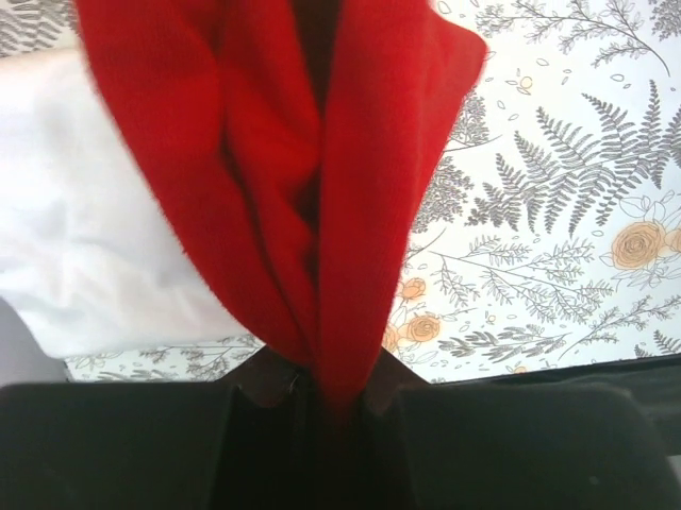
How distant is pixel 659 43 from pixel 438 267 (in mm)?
195

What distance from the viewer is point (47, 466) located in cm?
5.2

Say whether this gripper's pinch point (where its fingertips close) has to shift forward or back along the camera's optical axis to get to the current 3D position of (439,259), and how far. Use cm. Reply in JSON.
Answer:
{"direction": "forward", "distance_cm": 16.6}

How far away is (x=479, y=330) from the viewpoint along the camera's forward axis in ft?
1.135

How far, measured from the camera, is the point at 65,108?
244 mm

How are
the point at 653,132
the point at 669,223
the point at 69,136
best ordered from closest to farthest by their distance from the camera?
the point at 69,136 < the point at 653,132 < the point at 669,223

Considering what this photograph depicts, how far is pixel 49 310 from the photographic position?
0.309m

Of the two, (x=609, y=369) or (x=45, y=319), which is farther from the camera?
(x=609, y=369)

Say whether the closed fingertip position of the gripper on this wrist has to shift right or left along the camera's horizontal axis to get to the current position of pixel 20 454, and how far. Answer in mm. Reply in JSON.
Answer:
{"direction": "left", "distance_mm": 35}

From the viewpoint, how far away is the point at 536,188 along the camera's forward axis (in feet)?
0.961

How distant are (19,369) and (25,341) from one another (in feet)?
0.078

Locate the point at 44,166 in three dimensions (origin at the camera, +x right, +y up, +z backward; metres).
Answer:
(-0.180, 0.058, -0.257)

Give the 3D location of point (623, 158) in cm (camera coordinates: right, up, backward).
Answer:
(20.1, 6.9, -28.5)

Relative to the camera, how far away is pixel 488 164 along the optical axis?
0.284m

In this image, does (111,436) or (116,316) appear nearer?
(111,436)

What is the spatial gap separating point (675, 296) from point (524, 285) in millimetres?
130

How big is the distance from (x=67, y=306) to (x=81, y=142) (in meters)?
0.126

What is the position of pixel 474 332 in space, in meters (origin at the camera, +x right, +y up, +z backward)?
(0.118, -0.061, -0.346)

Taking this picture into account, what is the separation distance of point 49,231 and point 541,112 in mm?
335

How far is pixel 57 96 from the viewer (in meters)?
0.240

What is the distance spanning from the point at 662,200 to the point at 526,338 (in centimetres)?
14.3

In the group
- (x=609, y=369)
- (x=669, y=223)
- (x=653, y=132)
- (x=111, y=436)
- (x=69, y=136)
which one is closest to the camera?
(x=111, y=436)

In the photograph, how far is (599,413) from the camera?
0.048m

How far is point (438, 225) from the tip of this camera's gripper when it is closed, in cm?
17.8

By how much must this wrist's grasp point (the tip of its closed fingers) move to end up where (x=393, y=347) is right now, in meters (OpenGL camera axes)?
(0.052, -0.057, -0.200)

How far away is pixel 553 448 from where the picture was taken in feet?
0.182
